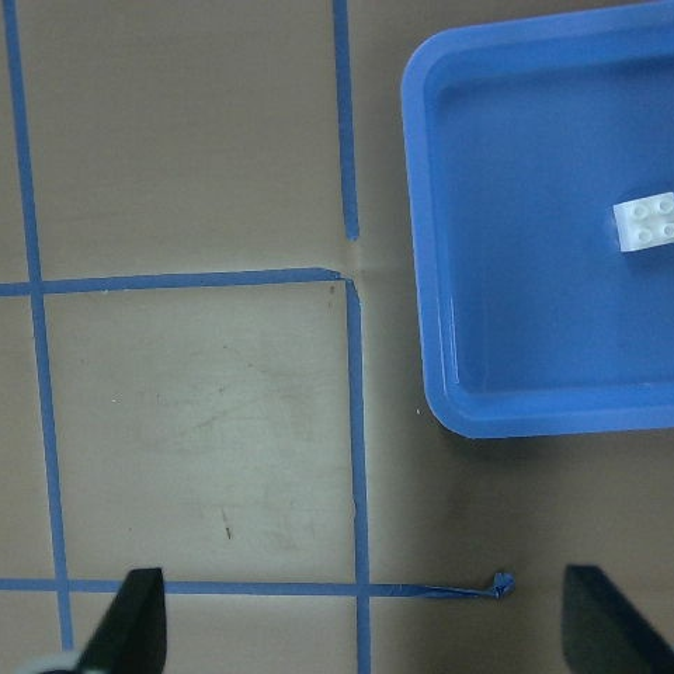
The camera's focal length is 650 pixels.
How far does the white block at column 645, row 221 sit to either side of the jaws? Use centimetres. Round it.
20cm right
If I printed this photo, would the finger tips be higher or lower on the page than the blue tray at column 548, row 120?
lower
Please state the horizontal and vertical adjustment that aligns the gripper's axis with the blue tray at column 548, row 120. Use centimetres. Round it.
14cm right / 17cm up
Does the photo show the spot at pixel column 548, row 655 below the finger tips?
yes
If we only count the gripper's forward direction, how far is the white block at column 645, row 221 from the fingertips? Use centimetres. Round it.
28cm
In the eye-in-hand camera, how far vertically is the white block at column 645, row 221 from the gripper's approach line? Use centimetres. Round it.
10cm up
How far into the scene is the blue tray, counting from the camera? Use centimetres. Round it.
44cm
